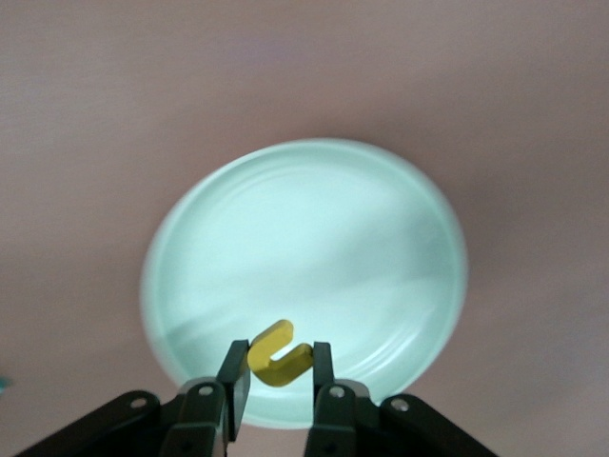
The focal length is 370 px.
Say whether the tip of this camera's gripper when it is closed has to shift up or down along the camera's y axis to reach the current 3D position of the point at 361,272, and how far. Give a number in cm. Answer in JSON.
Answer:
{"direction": "up", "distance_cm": 3.1}

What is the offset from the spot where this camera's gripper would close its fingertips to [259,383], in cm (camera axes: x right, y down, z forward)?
(-2.3, 5.0, 9.9)

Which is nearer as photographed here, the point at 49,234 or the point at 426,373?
the point at 49,234

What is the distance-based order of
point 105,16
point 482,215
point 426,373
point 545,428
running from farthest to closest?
point 545,428 > point 426,373 > point 482,215 > point 105,16

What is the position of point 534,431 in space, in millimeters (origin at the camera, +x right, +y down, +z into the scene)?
(206, 183, 330)

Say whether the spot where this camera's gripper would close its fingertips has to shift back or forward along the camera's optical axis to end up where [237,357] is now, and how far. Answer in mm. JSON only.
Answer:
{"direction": "back", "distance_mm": 21}

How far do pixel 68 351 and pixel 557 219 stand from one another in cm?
35.4

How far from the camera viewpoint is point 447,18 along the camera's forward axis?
8.26 inches

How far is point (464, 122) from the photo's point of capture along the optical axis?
23.1cm

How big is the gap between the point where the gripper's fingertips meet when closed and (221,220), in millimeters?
100

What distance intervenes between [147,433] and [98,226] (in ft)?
0.52

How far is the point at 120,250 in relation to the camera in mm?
230

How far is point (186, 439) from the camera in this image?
0.293ft

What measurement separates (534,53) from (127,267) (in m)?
0.29

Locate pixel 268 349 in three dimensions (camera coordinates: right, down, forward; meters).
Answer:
(-0.015, 0.048, 0.147)

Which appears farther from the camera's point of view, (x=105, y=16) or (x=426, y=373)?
(x=426, y=373)

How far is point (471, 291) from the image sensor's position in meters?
0.27

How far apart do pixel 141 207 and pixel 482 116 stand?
22.0cm

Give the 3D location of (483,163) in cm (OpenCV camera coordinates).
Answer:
(11.7, -4.4, 24.1)

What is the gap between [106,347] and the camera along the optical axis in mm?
251

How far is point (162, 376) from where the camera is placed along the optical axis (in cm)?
26.4

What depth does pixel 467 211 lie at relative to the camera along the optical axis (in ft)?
0.82

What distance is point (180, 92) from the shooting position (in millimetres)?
205

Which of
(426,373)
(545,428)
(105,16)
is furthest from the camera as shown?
(545,428)

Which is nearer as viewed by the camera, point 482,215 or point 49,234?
point 49,234

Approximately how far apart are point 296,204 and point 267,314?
0.08 m

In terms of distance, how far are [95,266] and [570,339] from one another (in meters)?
0.36
